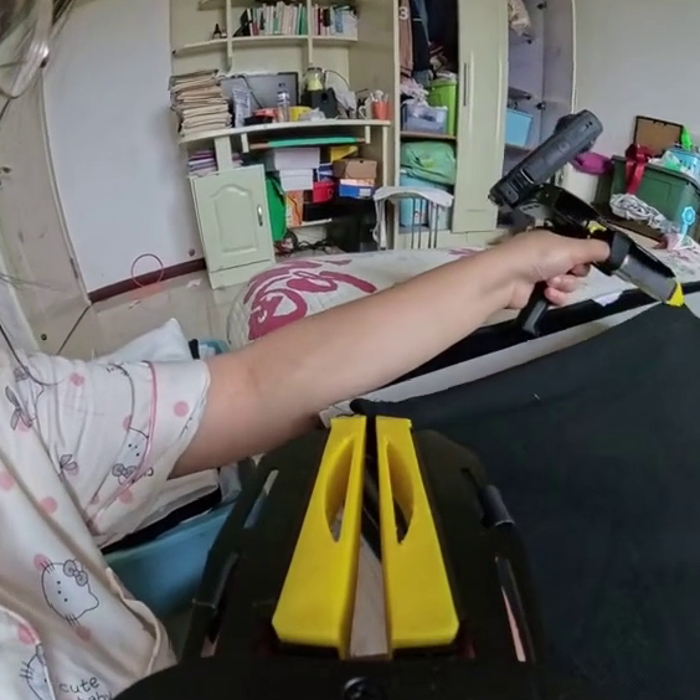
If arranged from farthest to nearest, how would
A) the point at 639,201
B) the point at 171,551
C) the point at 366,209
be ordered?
the point at 366,209, the point at 639,201, the point at 171,551

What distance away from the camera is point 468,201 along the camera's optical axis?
346.7cm

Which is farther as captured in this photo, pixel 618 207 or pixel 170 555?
pixel 618 207

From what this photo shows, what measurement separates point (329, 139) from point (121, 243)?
7.390 feet

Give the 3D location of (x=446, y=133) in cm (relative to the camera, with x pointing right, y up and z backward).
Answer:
(89.9, 216.8, -311.6)

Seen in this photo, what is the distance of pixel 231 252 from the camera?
2932 mm

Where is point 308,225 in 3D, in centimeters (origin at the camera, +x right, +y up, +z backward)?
(-41.5, 126.9, -349.3)

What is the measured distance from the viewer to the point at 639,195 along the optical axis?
2.166 metres

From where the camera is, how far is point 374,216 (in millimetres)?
3045

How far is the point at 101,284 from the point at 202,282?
1223mm

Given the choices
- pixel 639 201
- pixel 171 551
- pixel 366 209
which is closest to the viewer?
pixel 171 551

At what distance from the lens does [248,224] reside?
2.881 metres

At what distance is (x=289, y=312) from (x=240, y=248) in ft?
8.568

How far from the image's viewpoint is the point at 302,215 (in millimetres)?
3379

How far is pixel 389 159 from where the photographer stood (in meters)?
3.058

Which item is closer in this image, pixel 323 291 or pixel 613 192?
pixel 323 291

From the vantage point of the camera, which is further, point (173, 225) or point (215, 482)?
point (173, 225)

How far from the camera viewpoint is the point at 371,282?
689 mm

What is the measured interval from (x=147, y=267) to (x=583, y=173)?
425.3cm

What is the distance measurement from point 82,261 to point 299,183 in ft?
7.692

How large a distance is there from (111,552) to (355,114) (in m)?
3.607

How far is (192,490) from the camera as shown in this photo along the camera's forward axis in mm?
519

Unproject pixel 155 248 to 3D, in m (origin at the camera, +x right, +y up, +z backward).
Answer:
(-1.988, 1.125, -3.325)
